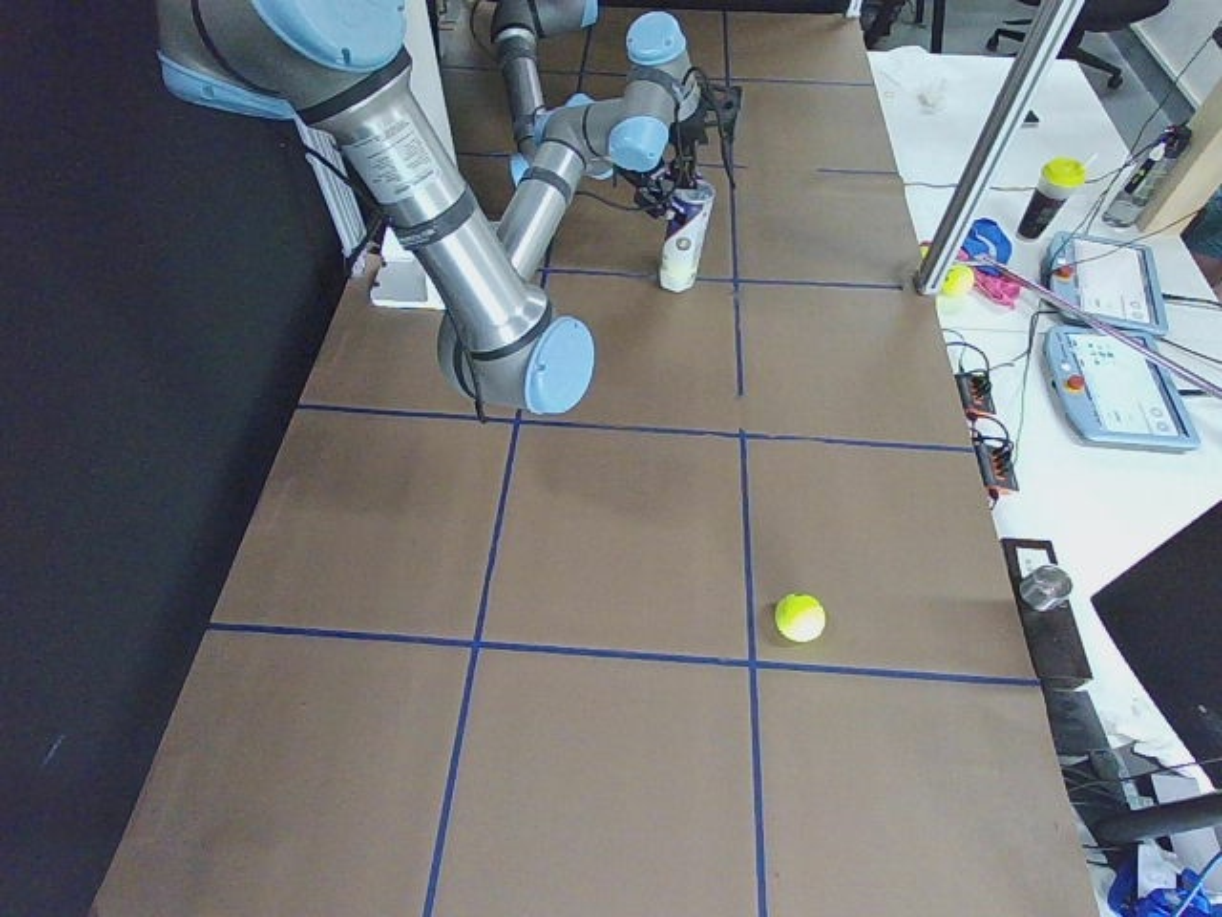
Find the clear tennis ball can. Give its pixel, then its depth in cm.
(692, 203), 129.2 cm
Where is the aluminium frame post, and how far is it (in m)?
(1037, 63), 1.048 m
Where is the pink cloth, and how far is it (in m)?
(1003, 289), 1.574 m
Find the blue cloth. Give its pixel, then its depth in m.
(986, 237), 1.687 m
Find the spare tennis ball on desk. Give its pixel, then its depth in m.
(959, 281), 1.553 m
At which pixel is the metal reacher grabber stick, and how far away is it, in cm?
(1047, 295), 155.7 cm
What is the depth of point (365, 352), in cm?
134.9
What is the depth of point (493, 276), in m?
0.76
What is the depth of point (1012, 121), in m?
1.12
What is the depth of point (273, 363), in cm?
136.4
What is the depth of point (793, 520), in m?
1.14
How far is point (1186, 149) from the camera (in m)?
1.57
